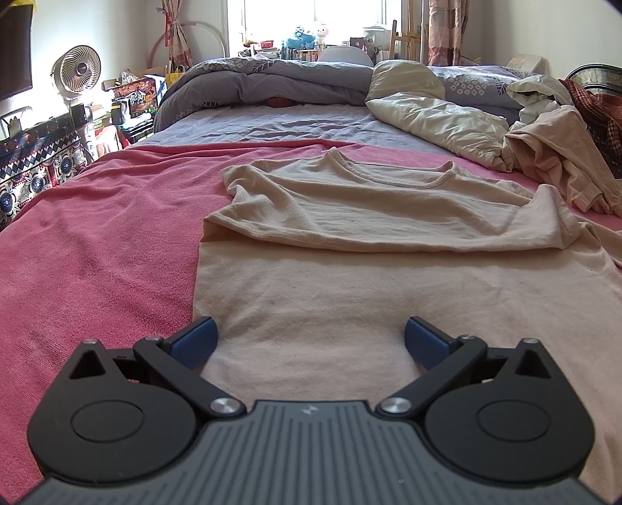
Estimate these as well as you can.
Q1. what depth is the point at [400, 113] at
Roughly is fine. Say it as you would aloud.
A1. sixty-two centimetres

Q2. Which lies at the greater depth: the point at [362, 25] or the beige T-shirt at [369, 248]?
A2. the point at [362, 25]

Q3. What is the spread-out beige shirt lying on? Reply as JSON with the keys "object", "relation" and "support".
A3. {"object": "beige shirt", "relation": "on", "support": "pink blanket"}

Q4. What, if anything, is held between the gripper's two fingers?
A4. Nothing is clamped between them

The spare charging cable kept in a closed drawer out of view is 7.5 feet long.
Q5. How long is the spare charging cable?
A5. The spare charging cable is 7.5 feet long.

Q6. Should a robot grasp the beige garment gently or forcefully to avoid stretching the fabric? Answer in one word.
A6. Gently

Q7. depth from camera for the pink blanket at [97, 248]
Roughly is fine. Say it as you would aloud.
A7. twenty centimetres

